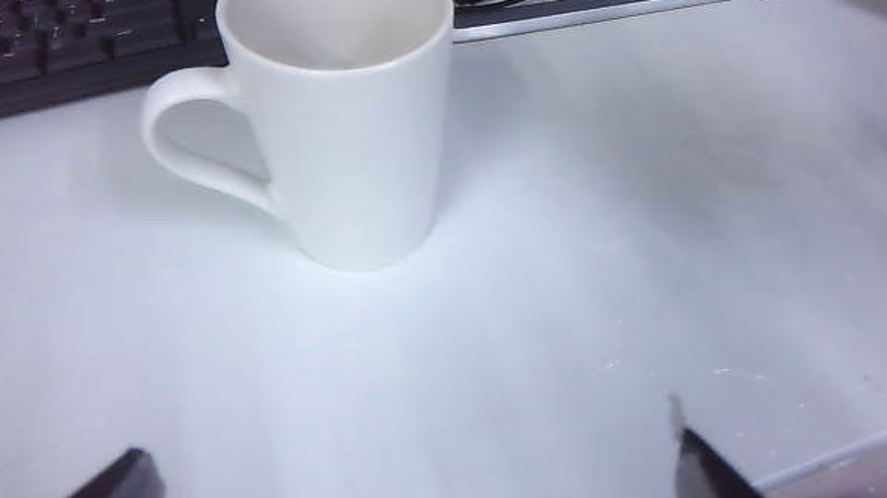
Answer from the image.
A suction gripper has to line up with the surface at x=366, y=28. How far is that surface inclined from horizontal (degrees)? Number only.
86
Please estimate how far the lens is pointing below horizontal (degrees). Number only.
54
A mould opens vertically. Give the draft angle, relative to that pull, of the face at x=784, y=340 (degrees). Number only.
90
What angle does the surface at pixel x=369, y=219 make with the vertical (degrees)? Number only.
3
